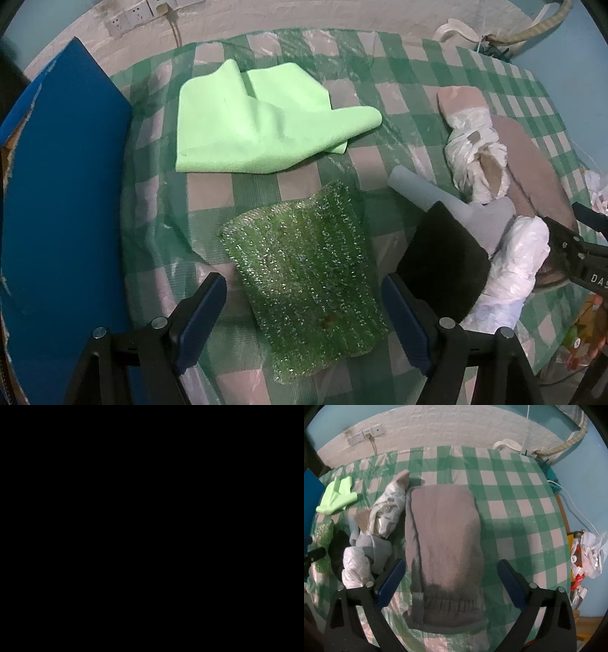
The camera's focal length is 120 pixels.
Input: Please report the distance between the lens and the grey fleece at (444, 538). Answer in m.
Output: 0.135 m.
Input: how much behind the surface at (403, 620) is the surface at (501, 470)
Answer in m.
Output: The gap is 0.095 m.
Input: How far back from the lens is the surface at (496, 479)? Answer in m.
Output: It's 0.205 m away.
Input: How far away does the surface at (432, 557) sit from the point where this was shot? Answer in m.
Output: Looks like 0.124 m.
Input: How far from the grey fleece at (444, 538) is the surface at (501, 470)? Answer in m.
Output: Around 0.191 m.
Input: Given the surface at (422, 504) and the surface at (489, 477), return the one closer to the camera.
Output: The surface at (422, 504) is in front.
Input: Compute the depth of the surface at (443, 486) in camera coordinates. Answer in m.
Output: The surface at (443, 486) sits about 0.179 m away.
